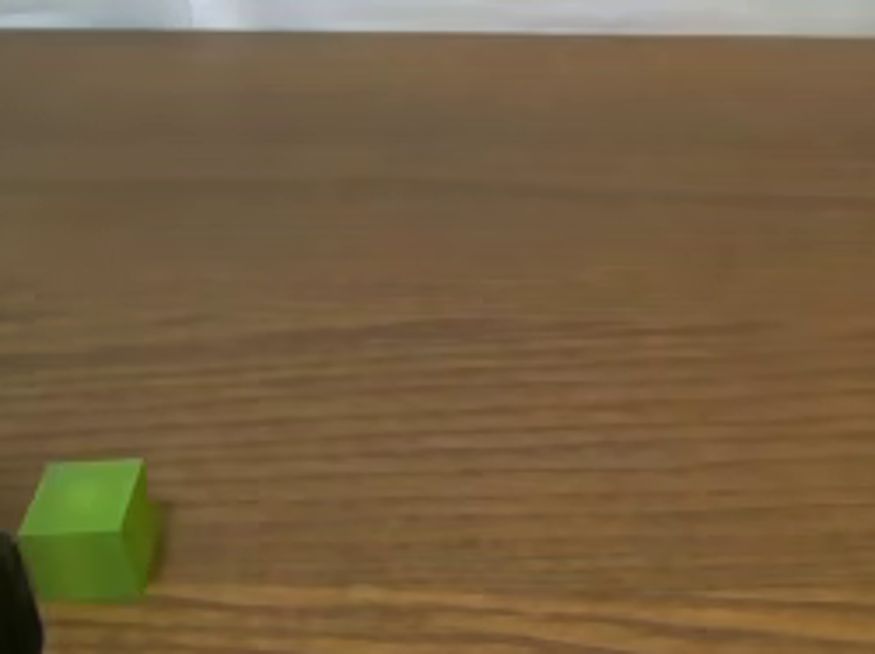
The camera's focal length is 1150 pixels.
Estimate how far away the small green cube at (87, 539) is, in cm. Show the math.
True size ≈ 3.6 cm
Endpoints: (87, 463), (87, 599)
Size in pixels = 599 - 463 = 136 px
Distance from the camera = focal length × true size / size in pixels = 1150 × 3.6 / 136 = 30.4 cm
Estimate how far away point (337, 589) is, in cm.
31.0
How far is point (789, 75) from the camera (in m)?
0.590
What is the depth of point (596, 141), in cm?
53.0
